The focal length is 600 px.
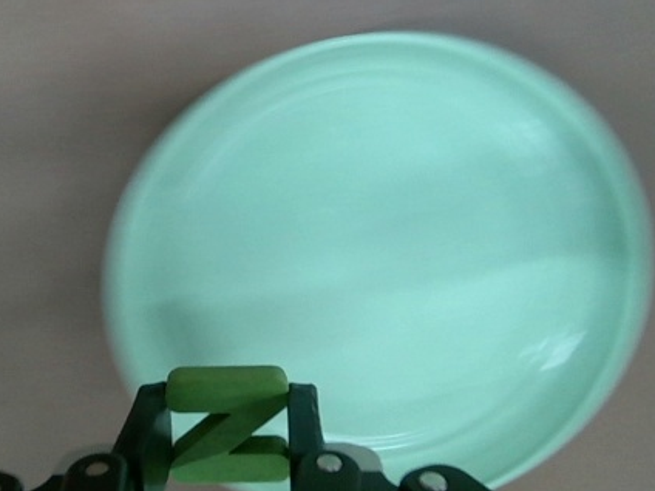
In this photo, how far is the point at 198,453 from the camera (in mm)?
155

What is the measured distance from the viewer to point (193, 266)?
23.9 cm

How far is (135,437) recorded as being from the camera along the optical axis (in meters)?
0.130

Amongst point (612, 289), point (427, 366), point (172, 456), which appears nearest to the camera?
point (172, 456)

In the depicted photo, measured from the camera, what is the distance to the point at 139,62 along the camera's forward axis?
21.4cm

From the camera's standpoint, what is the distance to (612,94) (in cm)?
23.4

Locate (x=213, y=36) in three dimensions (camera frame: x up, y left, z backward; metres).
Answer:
(0.078, 0.042, -0.213)

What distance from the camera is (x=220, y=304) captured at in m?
0.247

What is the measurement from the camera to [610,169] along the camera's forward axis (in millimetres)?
222

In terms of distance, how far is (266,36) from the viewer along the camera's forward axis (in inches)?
8.46

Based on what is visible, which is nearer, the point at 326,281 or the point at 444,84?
the point at 444,84

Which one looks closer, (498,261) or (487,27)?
(487,27)

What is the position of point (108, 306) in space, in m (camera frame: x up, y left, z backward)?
(-0.026, 0.093, -0.248)

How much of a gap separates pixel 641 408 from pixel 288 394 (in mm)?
203

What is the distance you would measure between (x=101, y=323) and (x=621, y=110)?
0.743 ft

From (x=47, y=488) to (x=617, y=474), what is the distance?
0.880 feet

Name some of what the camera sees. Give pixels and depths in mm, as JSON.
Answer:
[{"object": "plain pale mint plate", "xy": [386, 243], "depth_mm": 244}]

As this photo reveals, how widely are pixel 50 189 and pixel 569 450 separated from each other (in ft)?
0.842
